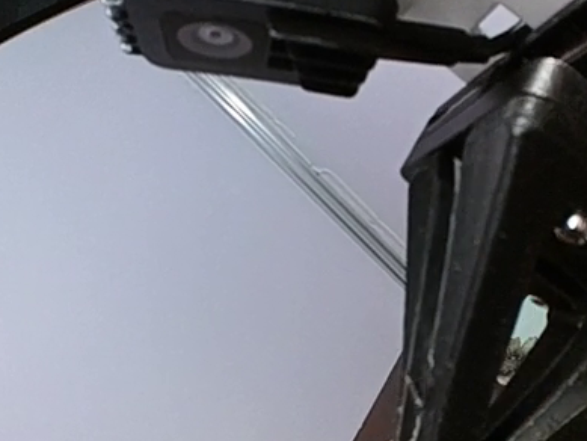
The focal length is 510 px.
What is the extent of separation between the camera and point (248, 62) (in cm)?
10.2

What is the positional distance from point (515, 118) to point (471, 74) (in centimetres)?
4.8

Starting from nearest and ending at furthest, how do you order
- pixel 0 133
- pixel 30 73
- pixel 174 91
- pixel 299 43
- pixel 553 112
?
1. pixel 553 112
2. pixel 299 43
3. pixel 0 133
4. pixel 30 73
5. pixel 174 91

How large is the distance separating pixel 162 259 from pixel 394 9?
0.756 meters

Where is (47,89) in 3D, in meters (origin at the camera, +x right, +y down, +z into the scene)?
(-0.442, -0.234, 0.822)

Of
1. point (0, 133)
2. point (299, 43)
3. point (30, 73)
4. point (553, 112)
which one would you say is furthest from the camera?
point (30, 73)

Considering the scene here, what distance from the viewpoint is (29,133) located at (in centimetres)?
77.4

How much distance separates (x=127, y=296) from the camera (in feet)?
2.447

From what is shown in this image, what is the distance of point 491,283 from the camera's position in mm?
77

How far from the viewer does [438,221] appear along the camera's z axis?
102mm

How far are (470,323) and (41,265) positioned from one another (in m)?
0.747

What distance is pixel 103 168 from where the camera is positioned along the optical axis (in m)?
0.815

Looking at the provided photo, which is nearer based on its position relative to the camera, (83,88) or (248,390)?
(248,390)

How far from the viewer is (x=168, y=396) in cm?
70.6

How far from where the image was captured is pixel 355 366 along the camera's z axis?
0.871 metres

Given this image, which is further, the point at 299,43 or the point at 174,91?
the point at 174,91

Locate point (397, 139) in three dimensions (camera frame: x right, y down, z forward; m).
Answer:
(0.173, -0.137, 0.835)

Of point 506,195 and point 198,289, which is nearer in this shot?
point 506,195

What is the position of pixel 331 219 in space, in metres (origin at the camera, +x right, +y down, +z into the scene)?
(0.074, -0.001, 0.995)

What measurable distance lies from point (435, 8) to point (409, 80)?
699 mm

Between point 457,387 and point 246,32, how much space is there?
7.4 centimetres

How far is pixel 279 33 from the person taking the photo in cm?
8.4
